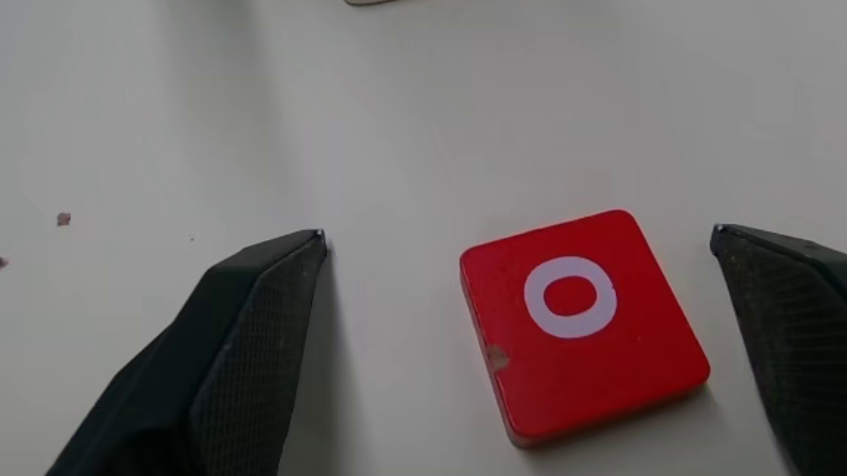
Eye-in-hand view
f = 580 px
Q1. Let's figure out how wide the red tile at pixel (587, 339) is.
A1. 3.2 centimeters

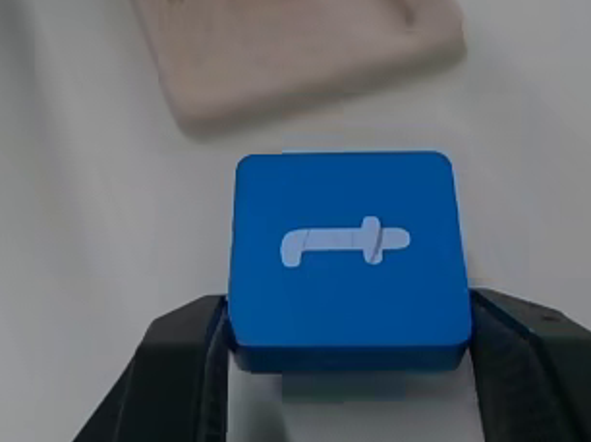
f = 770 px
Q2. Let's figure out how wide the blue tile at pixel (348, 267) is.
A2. 3.0 centimeters

